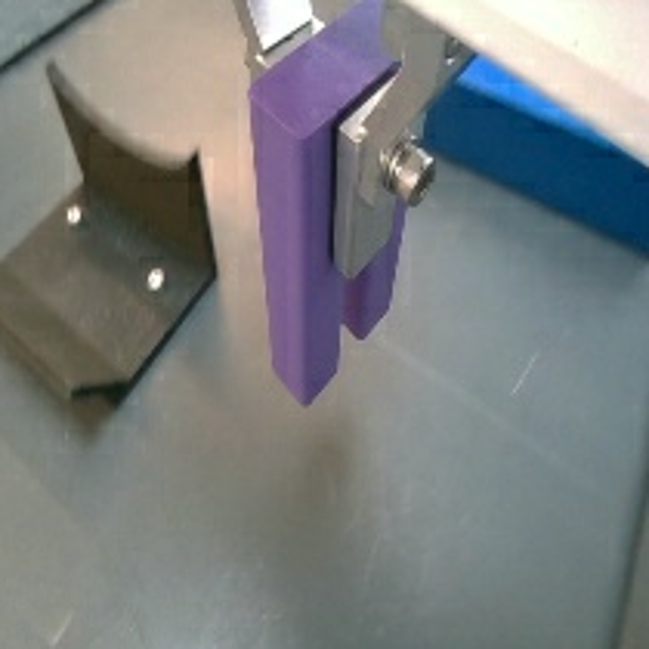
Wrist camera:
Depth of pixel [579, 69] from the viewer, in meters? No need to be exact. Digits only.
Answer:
0.07
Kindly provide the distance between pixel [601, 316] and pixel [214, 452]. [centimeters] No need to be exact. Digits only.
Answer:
24
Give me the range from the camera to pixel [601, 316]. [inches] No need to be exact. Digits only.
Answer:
12
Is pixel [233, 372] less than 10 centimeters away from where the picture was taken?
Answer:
No.
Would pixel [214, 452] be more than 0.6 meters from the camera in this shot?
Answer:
No.
